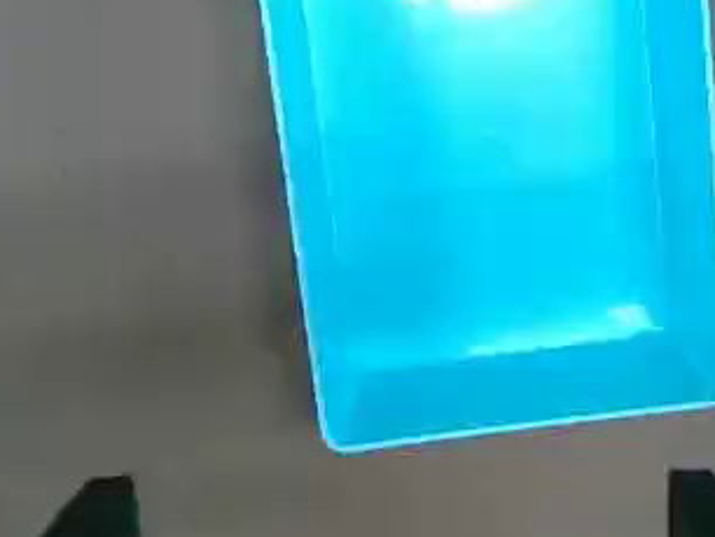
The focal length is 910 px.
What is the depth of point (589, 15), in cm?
58.7
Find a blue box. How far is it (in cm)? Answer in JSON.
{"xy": [491, 54], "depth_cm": 58.7}
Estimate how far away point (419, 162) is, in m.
0.593
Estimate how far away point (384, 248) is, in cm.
59.9
